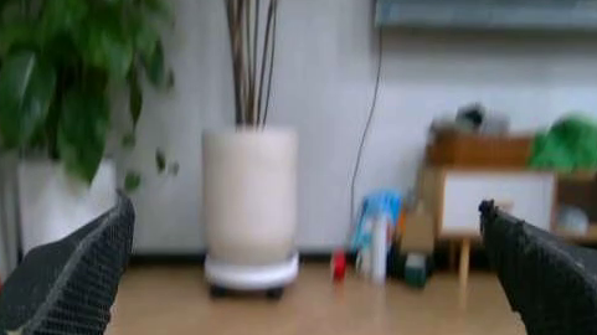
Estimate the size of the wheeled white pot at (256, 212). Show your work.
Actual span ≈ 36.5 cm
Edge pixels: (205, 212), (296, 212)
Apparent span = 296 - 205 = 91 px
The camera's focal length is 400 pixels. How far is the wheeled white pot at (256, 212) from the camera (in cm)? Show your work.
Depth = focal length × actual span / apparent span = 400 × 36.5 / 91 = 160.4 cm
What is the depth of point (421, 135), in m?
2.067
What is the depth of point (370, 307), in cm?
155.9
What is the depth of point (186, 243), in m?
2.107
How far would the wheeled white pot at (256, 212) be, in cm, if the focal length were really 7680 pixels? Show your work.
Depth = focal length × actual span / apparent span = 7680 × 36.5 / 91 = 3080.4 cm
